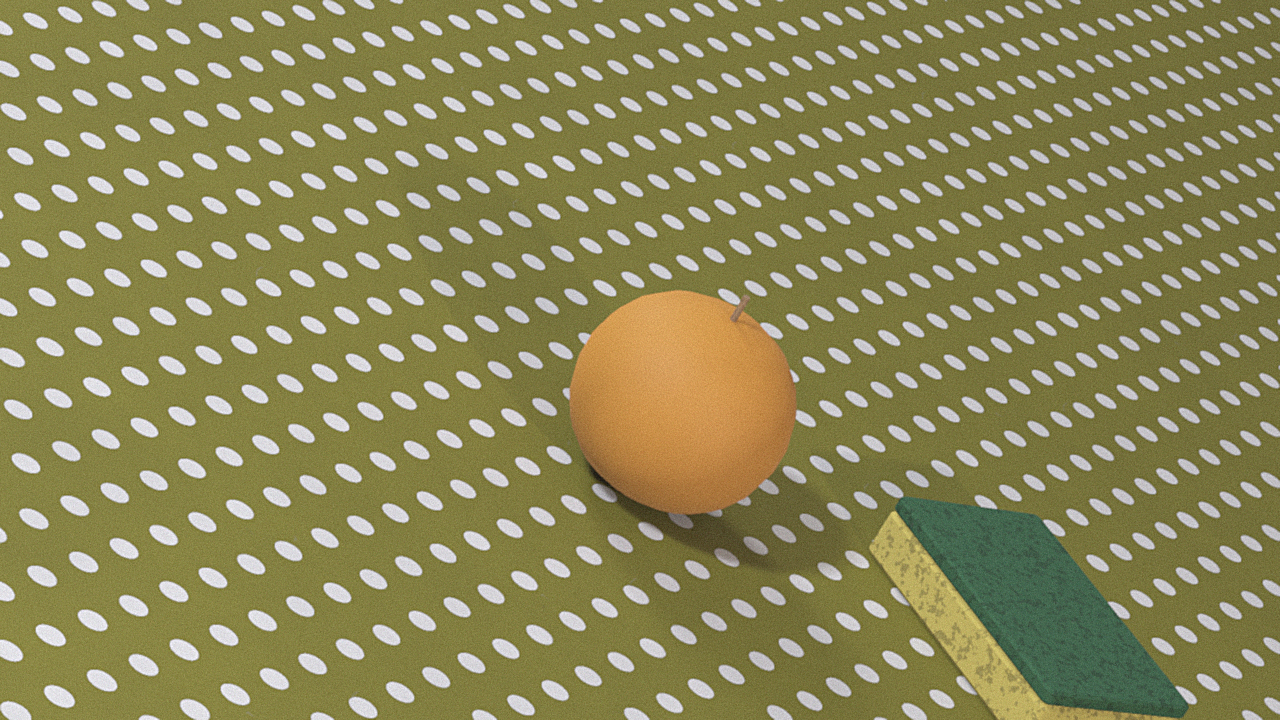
> Please report the distance between the lens and the spot at pixel (1248, 126).
[A] 52 centimetres [B] 242 centimetres [C] 112 centimetres [D] 521 centimetres
[B] 242 centimetres
> How far back from the lens is the sponge near (1019, 615)?
[A] 366 centimetres [B] 1523 centimetres [C] 179 centimetres [D] 746 centimetres
[C] 179 centimetres
> Estimate depth: the spot at pixel (747, 54).
[A] 132 centimetres [B] 218 centimetres
[B] 218 centimetres
> the depth at the spot at pixel (765, 5)?
[A] 415 centimetres [B] 223 centimetres [C] 771 centimetres [D] 120 centimetres
[B] 223 centimetres
> please estimate depth for the spot at pixel (1017, 554)
[A] 183 centimetres [B] 45 centimetres [C] 91 centimetres [D] 23 centimetres
[A] 183 centimetres
> Report the depth value at the spot at pixel (1033, 669).
[A] 38 centimetres [B] 177 centimetres [C] 18 centimetres [D] 82 centimetres
[B] 177 centimetres
> What distance separates the spot at pixel (745, 441) from the camera?
[A] 21 centimetres [B] 87 centimetres [C] 43 centimetres [D] 174 centimetres
[D] 174 centimetres
> What's the as-the-crow-flies distance from the sponge near (1019, 615) to the spot at pixel (1033, 669)?
[A] 3 centimetres [B] 5 centimetres
[A] 3 centimetres
